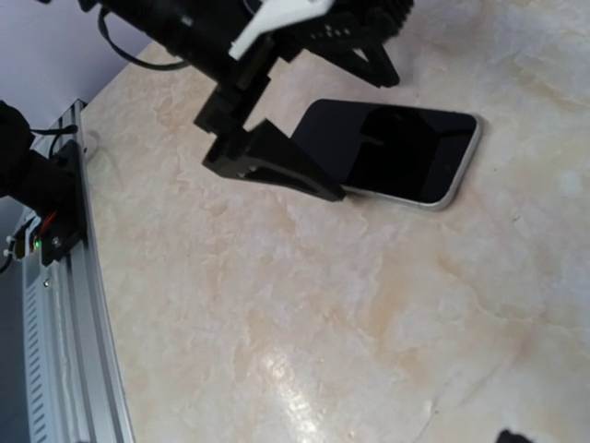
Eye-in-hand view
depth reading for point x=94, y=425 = 34.7 cm.
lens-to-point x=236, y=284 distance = 33.8 cm.
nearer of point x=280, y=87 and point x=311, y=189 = Point x=311, y=189.
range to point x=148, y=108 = 54.3 cm.
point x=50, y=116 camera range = 70.4 cm.
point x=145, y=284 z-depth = 39.3 cm.
